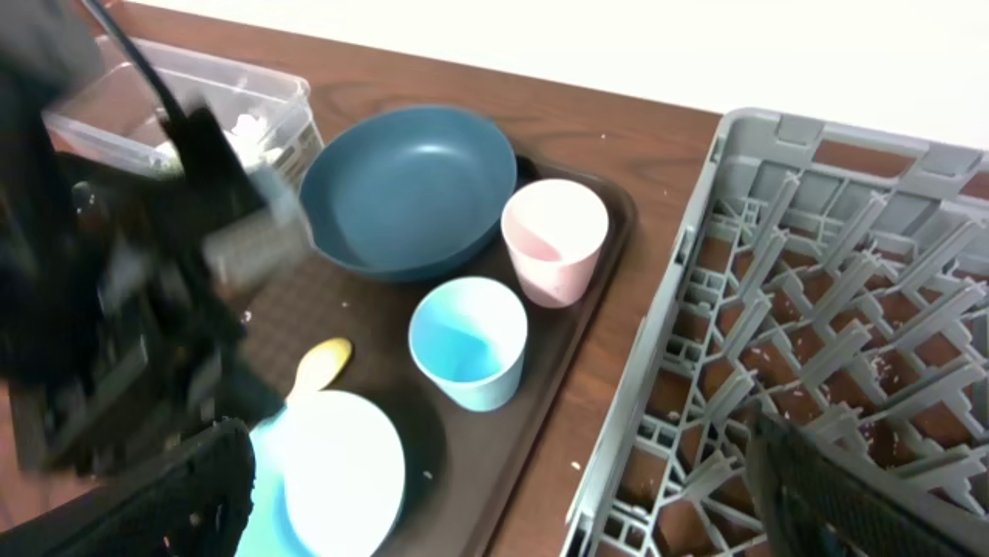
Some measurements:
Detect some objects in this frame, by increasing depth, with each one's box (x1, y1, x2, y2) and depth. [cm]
light blue plate: [236, 410, 314, 557], 33.8 cm
dark brown tray: [243, 158, 635, 557], 35.3 cm
white plate: [238, 391, 405, 557], 35.6 cm
light blue cup: [410, 277, 527, 412], 37.0 cm
gray dish rack: [562, 110, 989, 557], 39.0 cm
pink cup: [501, 179, 609, 308], 39.6 cm
yellow spoon: [286, 337, 352, 402], 40.5 cm
dark blue bowl: [300, 105, 516, 282], 50.1 cm

